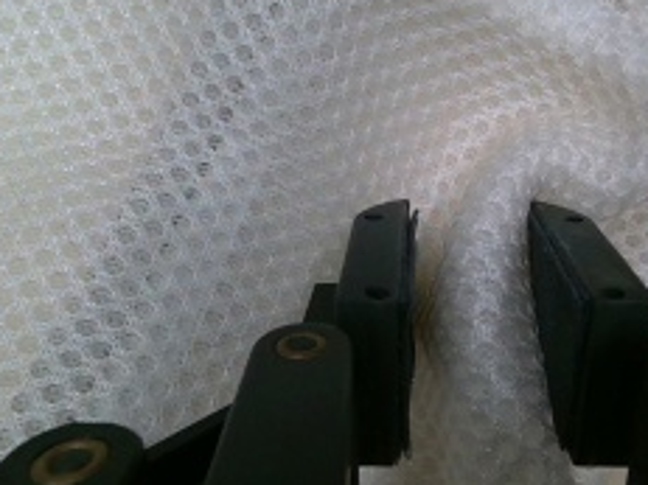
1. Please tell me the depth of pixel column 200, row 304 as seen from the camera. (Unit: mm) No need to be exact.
106
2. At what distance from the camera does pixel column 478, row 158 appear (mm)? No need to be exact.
100
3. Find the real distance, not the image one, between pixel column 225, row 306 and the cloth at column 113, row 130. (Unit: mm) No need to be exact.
38
